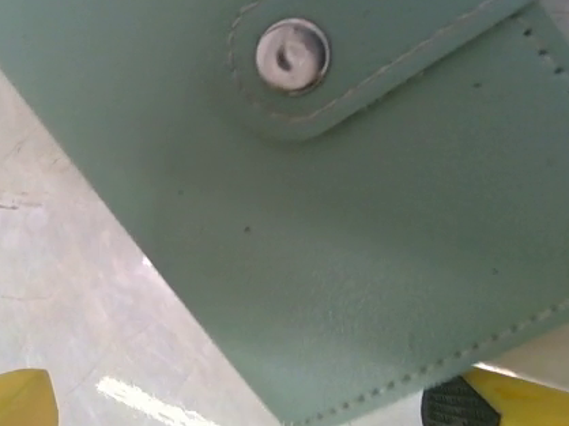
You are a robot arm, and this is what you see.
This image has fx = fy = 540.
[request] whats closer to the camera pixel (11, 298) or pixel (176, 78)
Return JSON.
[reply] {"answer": "pixel (176, 78)"}
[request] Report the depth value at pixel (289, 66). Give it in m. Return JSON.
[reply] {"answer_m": 0.072}
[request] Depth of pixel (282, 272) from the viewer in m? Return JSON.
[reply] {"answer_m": 0.087}
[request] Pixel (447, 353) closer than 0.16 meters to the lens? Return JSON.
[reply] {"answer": true}
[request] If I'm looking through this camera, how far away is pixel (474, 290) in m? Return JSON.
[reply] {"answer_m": 0.079}
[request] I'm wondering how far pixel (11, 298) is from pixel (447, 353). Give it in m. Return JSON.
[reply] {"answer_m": 0.113}
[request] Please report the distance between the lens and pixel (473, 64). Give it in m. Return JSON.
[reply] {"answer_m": 0.068}
